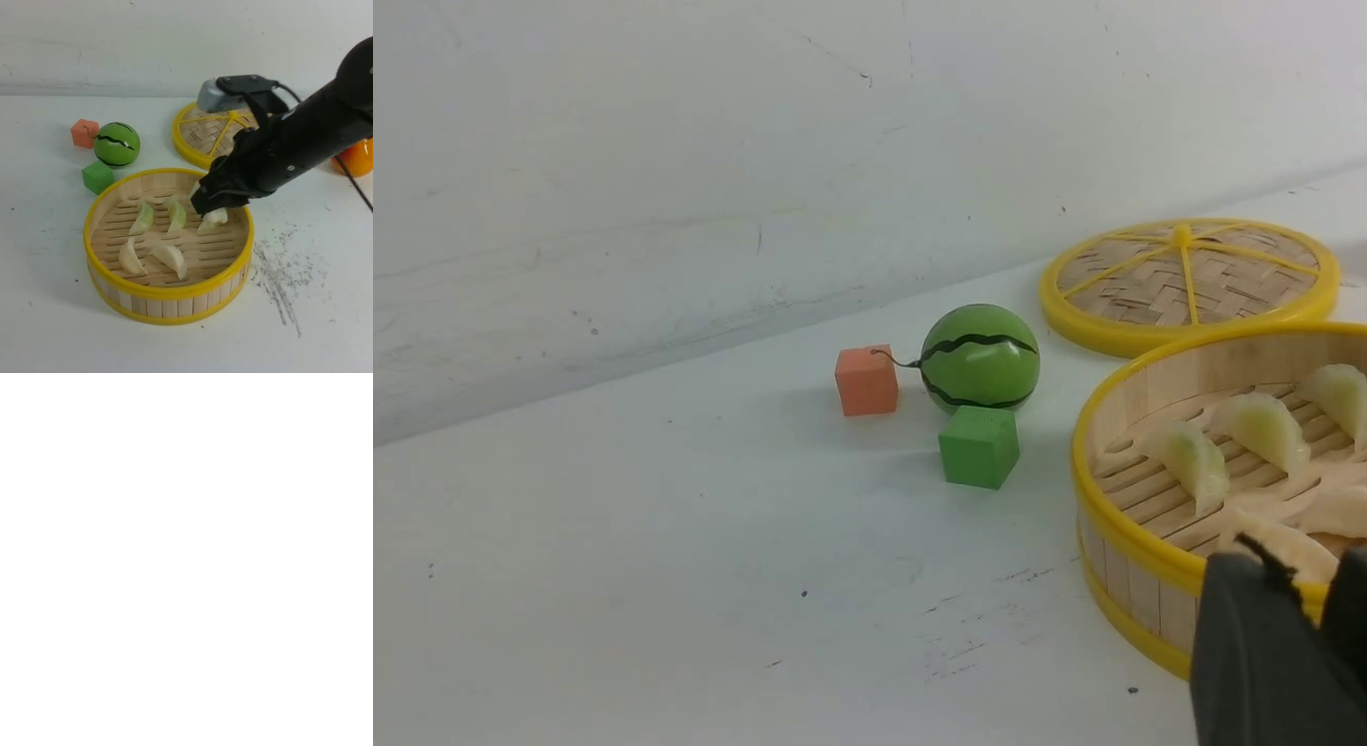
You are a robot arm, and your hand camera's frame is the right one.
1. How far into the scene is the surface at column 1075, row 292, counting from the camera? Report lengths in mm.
687 millimeters.
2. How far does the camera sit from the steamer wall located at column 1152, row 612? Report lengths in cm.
That's 39.0 centimeters.
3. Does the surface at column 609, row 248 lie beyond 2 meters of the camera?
No.
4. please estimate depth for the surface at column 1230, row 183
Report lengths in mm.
Around 837 millimeters.
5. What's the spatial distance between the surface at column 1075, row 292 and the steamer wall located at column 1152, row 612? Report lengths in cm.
Best guess: 33.9 centimeters.
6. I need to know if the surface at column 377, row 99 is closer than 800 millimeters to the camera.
Yes.
